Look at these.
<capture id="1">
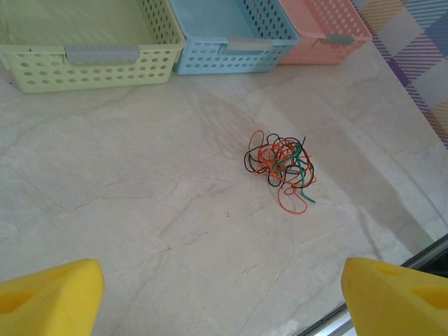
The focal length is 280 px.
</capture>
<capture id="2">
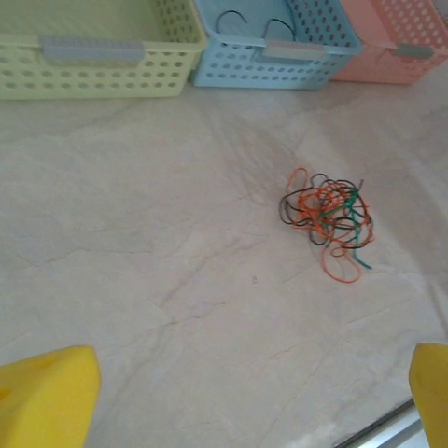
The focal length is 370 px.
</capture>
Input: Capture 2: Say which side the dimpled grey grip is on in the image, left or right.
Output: left
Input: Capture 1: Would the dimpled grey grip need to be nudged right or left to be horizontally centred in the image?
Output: right
